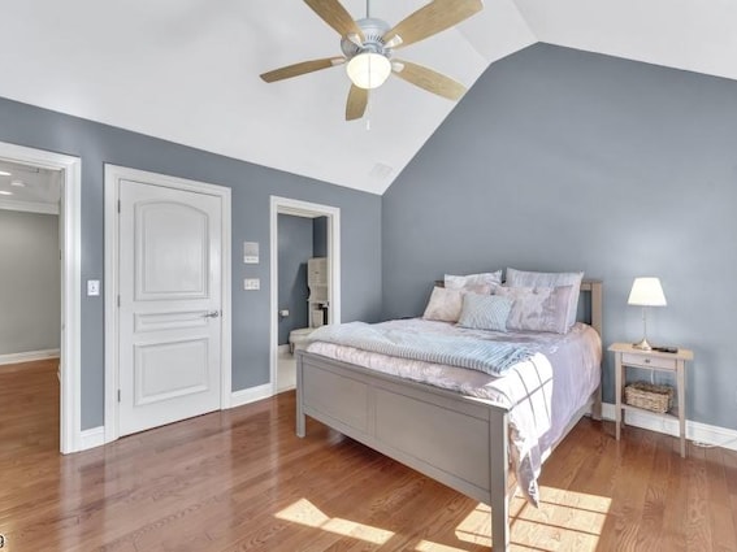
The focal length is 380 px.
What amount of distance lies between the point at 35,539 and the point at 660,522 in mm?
3134

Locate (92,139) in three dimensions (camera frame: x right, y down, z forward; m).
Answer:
(-2.11, -1.04, 2.77)

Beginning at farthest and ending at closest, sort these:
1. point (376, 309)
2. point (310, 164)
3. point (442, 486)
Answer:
point (376, 309), point (310, 164), point (442, 486)

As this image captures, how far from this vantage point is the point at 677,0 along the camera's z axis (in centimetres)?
234

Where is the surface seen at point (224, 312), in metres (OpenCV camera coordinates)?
(-1.39, 0.35, 3.55)

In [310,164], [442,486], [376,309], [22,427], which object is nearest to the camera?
[442,486]

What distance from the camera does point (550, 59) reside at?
375 centimetres

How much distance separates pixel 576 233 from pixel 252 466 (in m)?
3.46

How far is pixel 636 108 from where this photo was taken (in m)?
3.33

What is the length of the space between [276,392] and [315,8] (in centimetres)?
345

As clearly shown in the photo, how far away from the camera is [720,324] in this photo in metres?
3.01

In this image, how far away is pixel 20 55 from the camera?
224 centimetres

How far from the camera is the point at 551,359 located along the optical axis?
2.44 m

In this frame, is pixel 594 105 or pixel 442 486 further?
pixel 594 105

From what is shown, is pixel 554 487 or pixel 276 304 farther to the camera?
pixel 276 304

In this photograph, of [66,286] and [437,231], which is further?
[437,231]

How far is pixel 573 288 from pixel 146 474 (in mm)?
3571

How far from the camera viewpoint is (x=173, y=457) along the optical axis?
8.57 ft

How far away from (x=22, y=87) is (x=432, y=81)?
8.88ft

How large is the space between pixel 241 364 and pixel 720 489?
367 centimetres

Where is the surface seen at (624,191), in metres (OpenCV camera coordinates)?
(2.24, -0.74, 3.42)

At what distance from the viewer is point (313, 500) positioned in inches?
84.2

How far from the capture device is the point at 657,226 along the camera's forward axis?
128 inches
